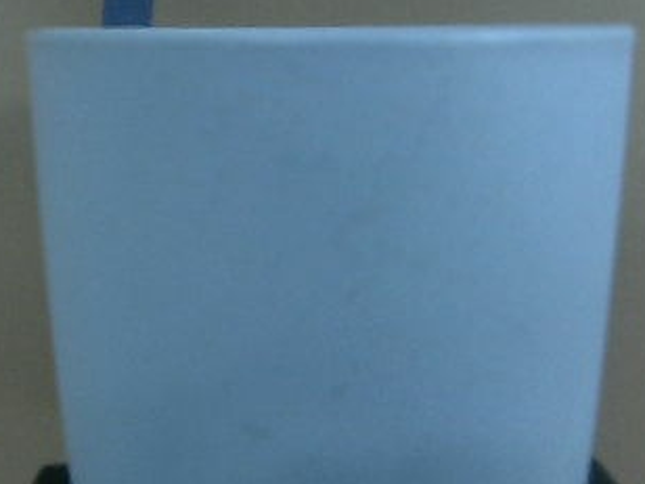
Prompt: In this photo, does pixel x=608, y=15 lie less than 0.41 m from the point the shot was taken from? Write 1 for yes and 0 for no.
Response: 1

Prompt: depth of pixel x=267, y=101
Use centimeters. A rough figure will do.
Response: approximately 11 cm

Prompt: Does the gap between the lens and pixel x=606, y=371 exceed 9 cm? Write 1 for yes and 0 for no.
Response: 1

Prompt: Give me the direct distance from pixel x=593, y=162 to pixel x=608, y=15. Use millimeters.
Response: approximately 61 mm

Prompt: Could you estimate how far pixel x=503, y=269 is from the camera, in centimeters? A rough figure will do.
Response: approximately 12 cm

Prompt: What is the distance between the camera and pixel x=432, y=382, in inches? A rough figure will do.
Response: approximately 5 in

